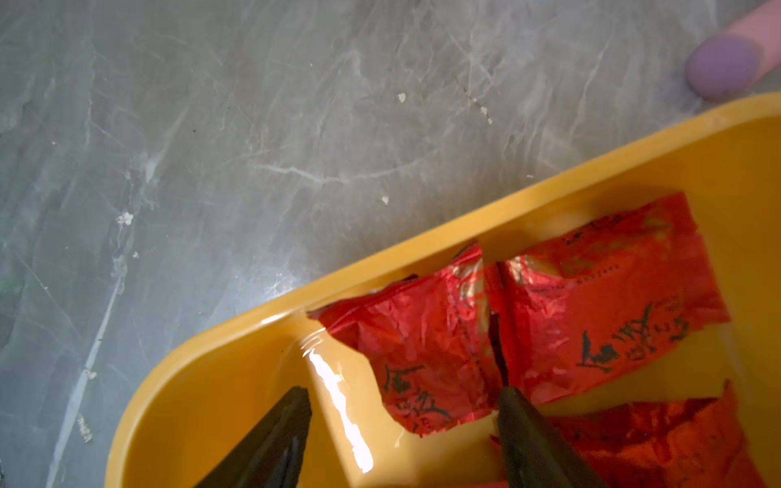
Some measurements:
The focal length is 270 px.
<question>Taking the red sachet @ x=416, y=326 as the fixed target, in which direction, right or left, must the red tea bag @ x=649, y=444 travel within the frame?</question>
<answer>Left</answer>
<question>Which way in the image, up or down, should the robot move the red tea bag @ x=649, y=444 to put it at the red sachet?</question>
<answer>Up</answer>
